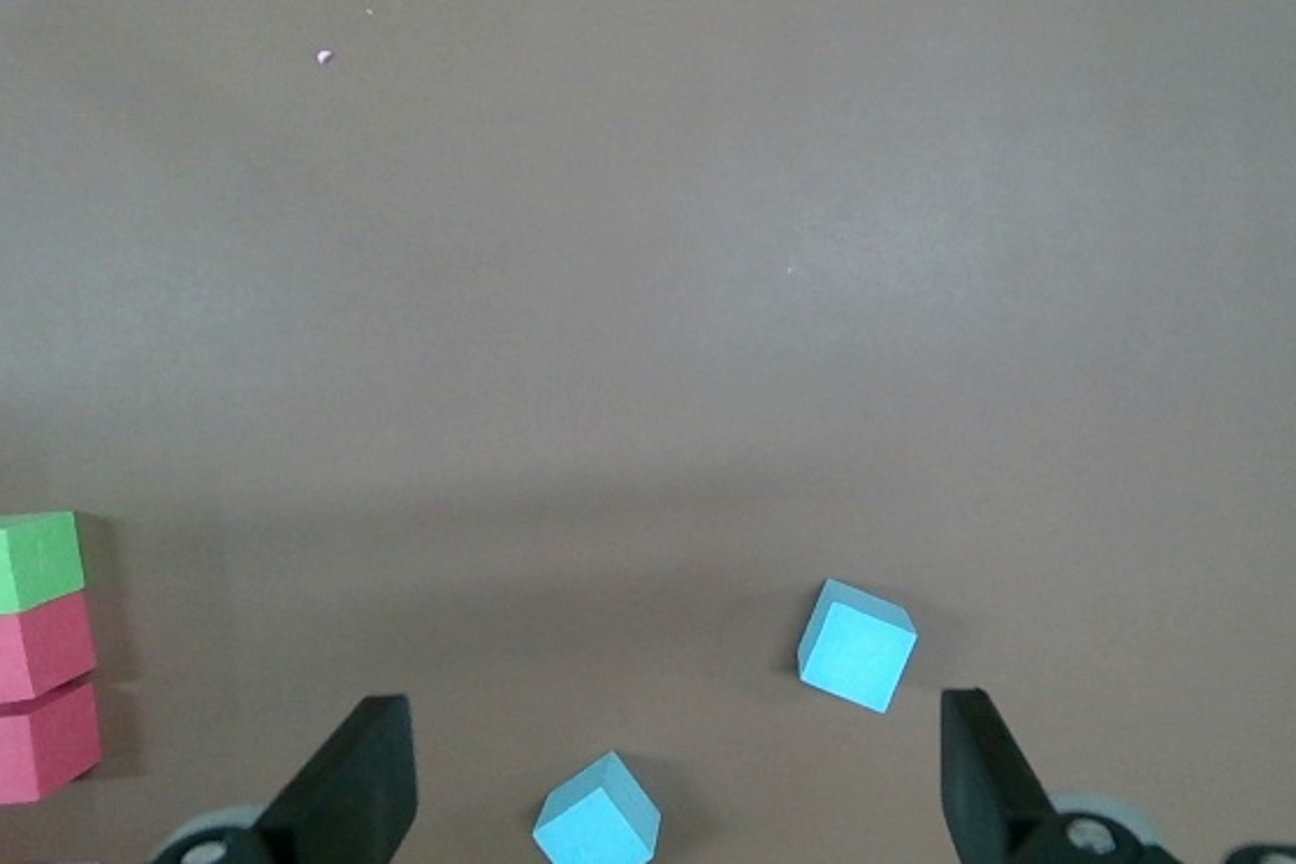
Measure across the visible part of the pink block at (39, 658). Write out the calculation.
Real size ≈ 5.7 cm
Edge pixels: (26, 611), (49, 689)
Apparent size = √((49 − 26)² + (689 − 611)²) = 81 px
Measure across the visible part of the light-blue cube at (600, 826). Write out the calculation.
Real size ≈ 7.6 cm
Edge pixels: (550, 861), (645, 795)
Apparent size = √((645 − 550)² + (861 − 795)²) = 116 px
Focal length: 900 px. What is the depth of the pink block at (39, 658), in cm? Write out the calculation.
Depth = focal length × real size ÷ apparent size = 900 × 5.7 ÷ 81 = 63.3 cm
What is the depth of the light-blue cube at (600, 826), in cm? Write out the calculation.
Depth = focal length × real size ÷ apparent size = 900 × 7.6 ÷ 116 = 59.0 cm
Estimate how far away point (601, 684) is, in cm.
66.1
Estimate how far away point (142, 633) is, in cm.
66.7
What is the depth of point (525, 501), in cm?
65.6
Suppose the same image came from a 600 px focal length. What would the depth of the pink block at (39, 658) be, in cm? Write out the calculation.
Depth = focal length × real size ÷ apparent size = 600 × 5.7 ÷ 81 = 42.2 cm
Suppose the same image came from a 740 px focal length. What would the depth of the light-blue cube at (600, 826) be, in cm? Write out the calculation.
Depth = focal length × real size ÷ apparent size = 740 × 7.6 ÷ 116 = 48.5 cm
